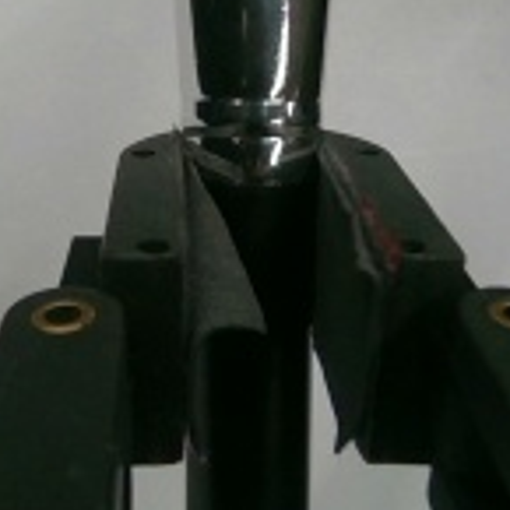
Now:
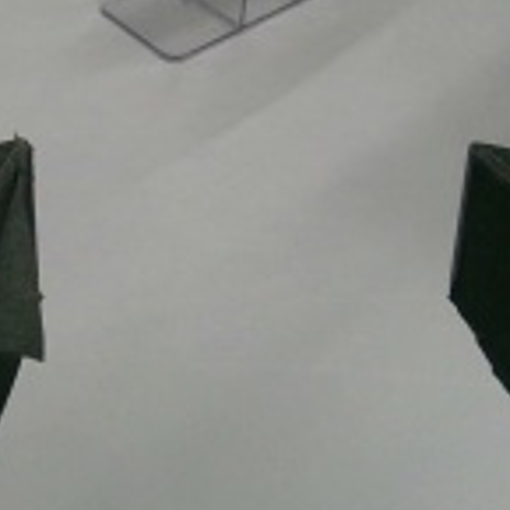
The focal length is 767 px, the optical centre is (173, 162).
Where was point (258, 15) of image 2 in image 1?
out of view
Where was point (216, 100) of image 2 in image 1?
out of view
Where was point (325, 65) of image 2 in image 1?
out of view
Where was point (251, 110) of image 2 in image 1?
out of view
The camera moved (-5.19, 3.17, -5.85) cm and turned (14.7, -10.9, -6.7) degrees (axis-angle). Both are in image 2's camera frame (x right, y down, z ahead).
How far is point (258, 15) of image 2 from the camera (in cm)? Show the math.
In image 1: out of view, so can't triangulate
Depth by eye ≈ 36.6 cm
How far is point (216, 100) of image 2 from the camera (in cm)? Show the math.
In image 1: out of view, so can't triangulate
Depth by eye ≈ 32.8 cm
